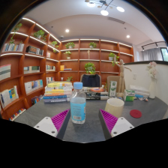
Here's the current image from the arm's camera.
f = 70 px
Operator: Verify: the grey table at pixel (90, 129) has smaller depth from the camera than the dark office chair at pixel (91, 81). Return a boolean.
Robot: true
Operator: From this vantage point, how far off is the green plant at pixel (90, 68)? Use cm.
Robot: about 228.4 cm
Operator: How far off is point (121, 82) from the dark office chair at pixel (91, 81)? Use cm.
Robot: about 61.7 cm
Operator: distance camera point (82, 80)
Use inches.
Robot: about 44.2 in
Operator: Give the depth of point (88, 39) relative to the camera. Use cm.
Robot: about 215.6 cm
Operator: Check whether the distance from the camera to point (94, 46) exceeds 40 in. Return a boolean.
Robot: true
